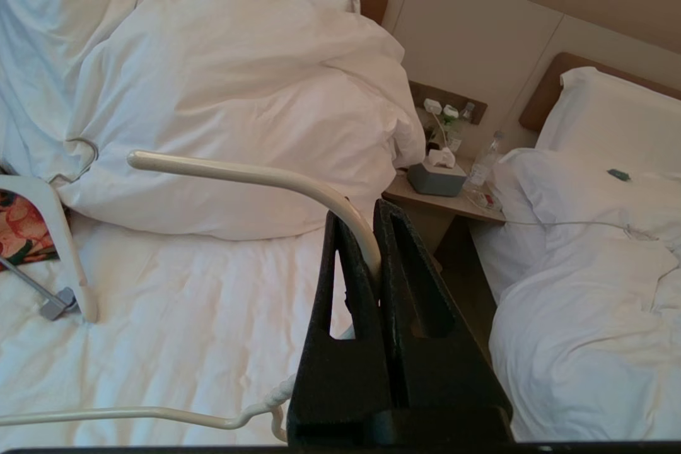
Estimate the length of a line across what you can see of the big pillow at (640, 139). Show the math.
Physical size ~ 26.2 cm
Edges: (631, 166), (656, 92)
Size in the image = sqrt((656 - 631)**2 + (166 - 92)**2) = 78 px
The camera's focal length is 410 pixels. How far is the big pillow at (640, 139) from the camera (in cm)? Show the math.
Distance = focal length * physical size / size in the image = 410 * 26.2 / 78 = 137.7 cm
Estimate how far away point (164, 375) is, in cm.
57.0
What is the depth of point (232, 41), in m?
0.755
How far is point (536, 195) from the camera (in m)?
1.271
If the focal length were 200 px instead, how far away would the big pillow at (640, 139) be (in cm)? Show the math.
Distance = focal length * physical size / size in the image = 200 * 26.2 / 78 = 67.2 cm
